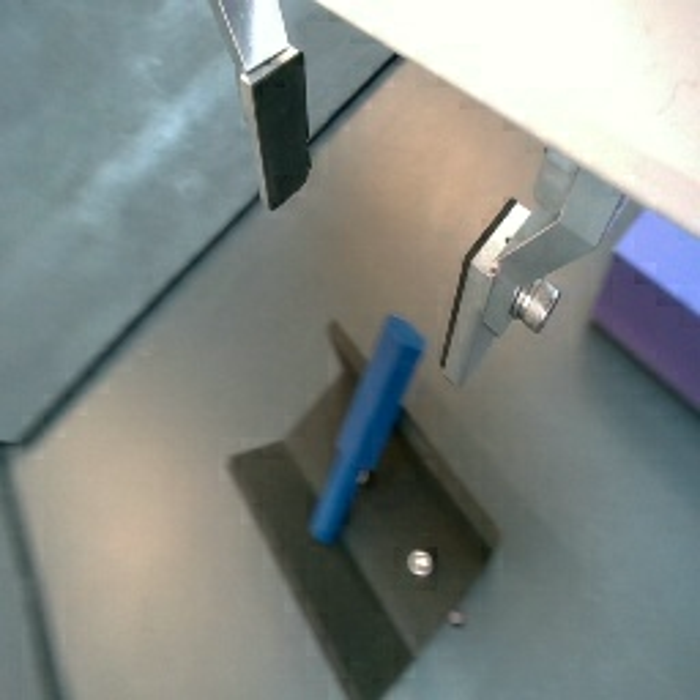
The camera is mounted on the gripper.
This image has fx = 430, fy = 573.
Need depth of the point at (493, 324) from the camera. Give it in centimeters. 10.3 centimeters
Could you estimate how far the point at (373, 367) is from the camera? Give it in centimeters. 19.6 centimeters
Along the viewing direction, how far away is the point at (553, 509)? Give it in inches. 8.9 inches
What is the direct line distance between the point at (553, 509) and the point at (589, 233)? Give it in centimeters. 18.0 centimeters
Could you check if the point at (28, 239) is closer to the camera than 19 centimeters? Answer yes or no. No
